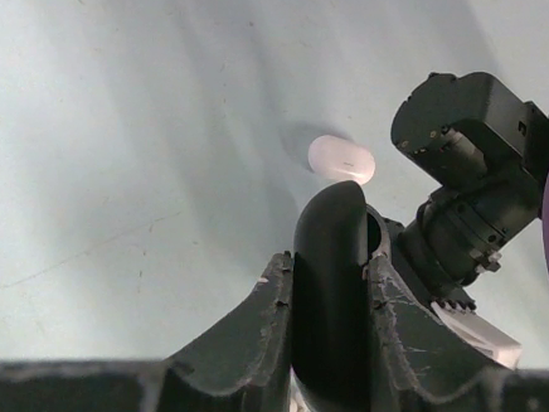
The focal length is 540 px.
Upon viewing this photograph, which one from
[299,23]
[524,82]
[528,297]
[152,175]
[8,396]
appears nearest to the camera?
[8,396]

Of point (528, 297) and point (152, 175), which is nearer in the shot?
point (152, 175)

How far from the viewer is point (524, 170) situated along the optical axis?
1.028ft

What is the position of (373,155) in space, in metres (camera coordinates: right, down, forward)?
(0.099, -0.050, 0.531)

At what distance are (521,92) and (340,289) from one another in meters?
0.635

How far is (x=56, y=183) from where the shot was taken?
401 millimetres

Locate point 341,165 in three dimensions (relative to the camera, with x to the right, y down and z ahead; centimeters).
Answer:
(6.1, -3.6, 48.4)

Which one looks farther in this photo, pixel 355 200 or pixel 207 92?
pixel 207 92

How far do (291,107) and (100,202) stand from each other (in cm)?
19.0

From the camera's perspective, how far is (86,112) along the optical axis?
0.422 m

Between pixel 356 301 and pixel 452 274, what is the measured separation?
259 mm

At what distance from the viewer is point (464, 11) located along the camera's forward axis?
0.652 meters

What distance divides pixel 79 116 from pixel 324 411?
0.348 metres

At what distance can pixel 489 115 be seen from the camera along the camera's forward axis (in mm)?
297

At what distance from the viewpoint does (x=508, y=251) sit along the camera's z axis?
22.94 inches

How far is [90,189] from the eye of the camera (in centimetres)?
40.9

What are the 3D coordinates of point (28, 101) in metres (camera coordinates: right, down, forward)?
(-0.173, -0.074, 0.407)

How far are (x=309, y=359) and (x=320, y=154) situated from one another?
36.3 centimetres

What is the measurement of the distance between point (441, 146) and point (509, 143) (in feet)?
0.131

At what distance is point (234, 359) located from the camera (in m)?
0.081

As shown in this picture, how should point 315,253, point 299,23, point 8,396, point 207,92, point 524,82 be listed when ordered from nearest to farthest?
point 8,396, point 315,253, point 207,92, point 299,23, point 524,82

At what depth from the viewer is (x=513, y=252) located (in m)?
0.587

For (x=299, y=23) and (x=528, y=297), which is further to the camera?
(x=528, y=297)
